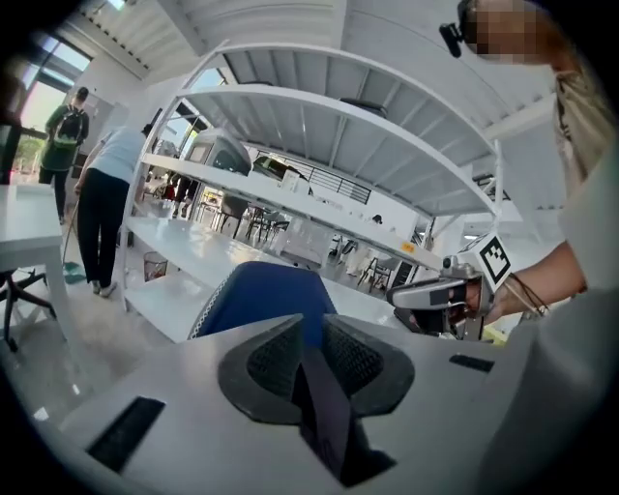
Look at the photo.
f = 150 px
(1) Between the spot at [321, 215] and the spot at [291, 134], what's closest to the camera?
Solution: The spot at [321, 215].
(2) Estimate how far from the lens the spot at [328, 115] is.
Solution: 50.5 cm.
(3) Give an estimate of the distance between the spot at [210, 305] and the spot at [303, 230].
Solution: Somewhere around 118.3 cm.
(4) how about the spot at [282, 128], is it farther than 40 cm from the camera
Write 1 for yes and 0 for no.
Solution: 1
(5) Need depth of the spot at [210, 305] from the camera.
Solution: The depth is 24.0 cm.
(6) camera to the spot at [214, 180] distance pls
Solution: Roughly 45.2 cm.
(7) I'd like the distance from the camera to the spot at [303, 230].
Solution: Roughly 138.7 cm from the viewpoint.
